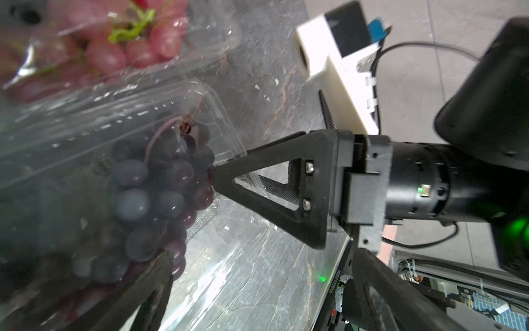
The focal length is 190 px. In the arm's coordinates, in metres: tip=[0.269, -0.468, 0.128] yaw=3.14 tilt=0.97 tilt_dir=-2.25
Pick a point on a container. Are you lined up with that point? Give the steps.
Container: at (105, 170)
Spot straight below the gripper: (184, 237)
Gap right in the picture ≈ -0.065 m
Gap up in the picture ≈ 0.051 m
Picture right, in the arm's axes = (cos(yaw), sin(yaw)) = (cos(3.14), sin(3.14)) = (-1.000, 0.002)
Picture up, in the arm's axes = (-sin(yaw), cos(yaw)) = (-0.002, -1.000)
Move = gap right × picture right + gap up × picture up = -0.065 × (-1.000, 0.002) + 0.051 × (-0.002, -1.000) = (0.065, -0.051) m
Goal = tip + move = (0.269, -0.468) + (0.065, -0.051) = (0.334, -0.519) m
Length of the move = √(0.065² + (-0.051)²) = 0.083 m
Lined up (within 0.02 m)? 0.083 ≥ 0.02, so no
